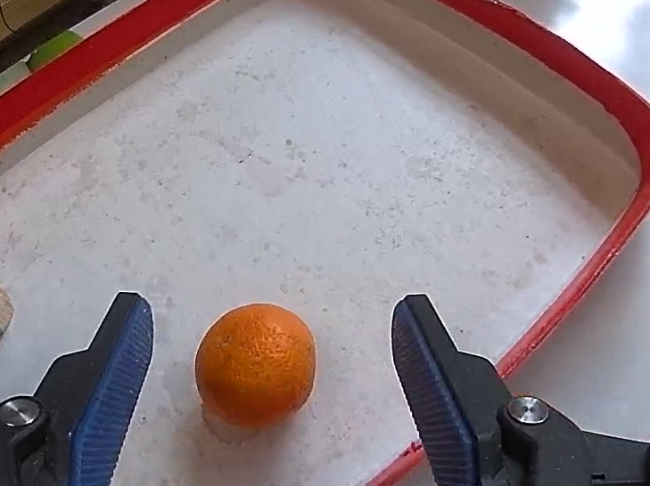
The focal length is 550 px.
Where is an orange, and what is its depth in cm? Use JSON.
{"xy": [256, 352], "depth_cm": 13.6}
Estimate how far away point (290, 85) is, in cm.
23.2
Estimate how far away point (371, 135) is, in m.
0.21
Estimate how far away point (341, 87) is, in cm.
22.5
